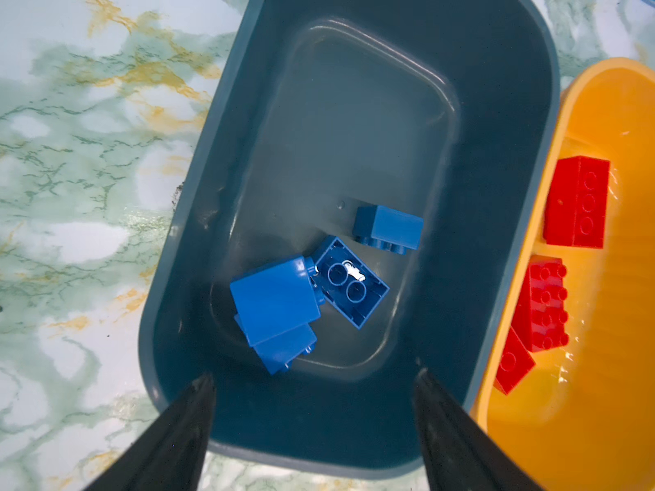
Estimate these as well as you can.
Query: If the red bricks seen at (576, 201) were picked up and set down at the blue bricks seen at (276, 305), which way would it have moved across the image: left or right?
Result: Left
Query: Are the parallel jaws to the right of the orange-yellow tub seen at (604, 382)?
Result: No
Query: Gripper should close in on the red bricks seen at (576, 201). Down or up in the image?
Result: Up
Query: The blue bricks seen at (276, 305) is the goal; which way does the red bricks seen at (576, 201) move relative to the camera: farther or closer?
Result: Closer
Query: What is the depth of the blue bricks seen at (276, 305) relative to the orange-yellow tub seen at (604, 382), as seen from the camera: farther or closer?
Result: Closer
